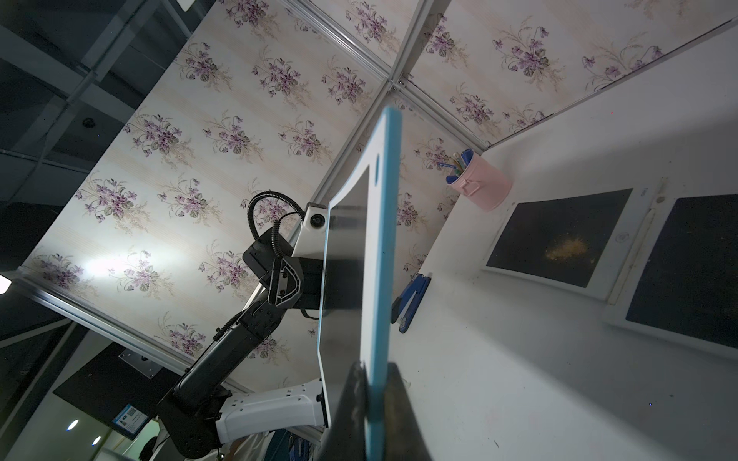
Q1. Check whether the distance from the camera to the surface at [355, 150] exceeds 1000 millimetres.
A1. No

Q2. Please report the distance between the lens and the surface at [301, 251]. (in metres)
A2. Approximately 0.386 metres.

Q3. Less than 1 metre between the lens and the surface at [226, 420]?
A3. Yes

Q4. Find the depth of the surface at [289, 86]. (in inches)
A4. About 31.8 inches from the camera.

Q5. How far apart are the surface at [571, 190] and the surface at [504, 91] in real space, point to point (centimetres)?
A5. Best guess: 37.5 centimetres.

